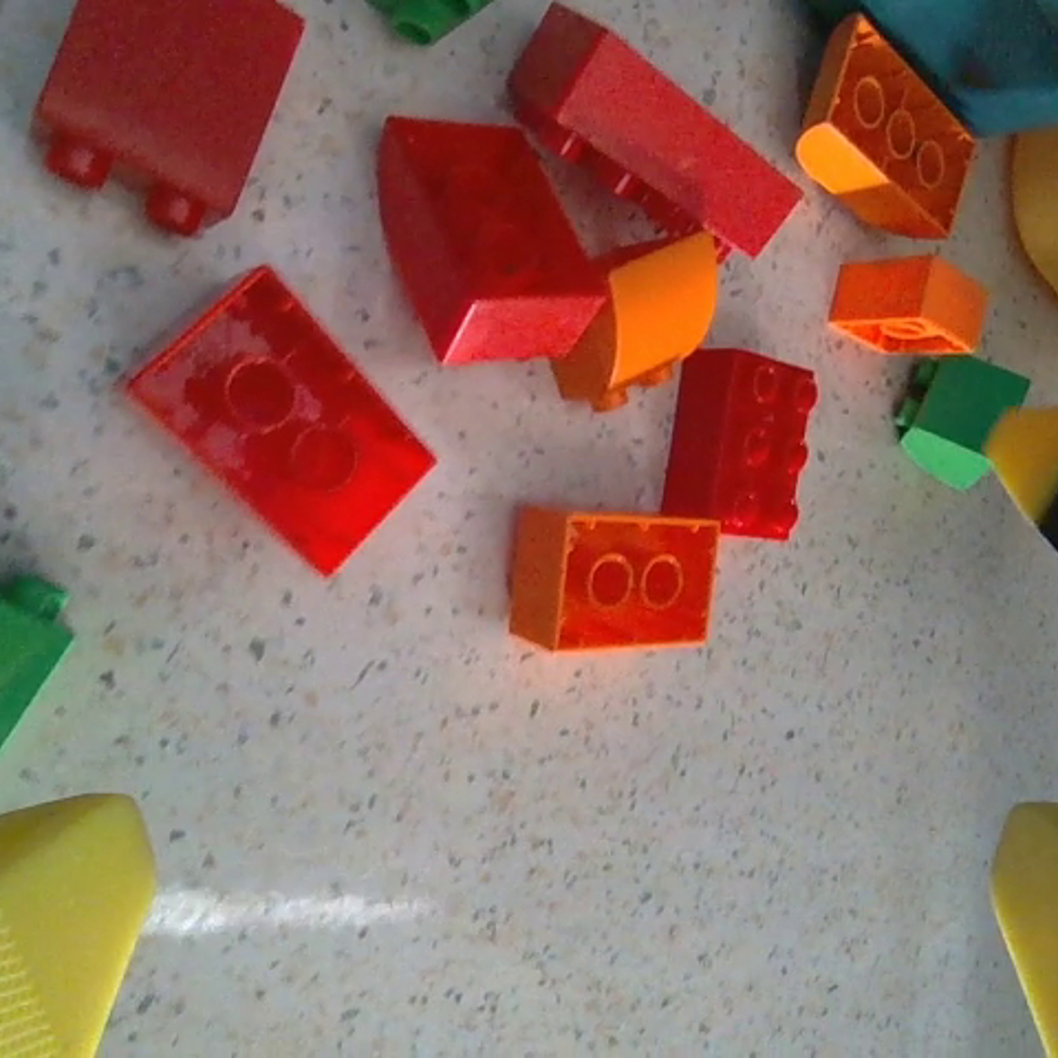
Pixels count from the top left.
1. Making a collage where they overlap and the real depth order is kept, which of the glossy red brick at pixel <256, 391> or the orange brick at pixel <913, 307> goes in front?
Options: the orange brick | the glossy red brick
the glossy red brick
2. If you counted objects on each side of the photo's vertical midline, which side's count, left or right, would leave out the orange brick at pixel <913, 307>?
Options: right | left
left
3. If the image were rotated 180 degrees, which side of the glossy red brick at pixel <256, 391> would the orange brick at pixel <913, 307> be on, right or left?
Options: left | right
left
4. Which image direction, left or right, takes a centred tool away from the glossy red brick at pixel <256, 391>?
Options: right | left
right
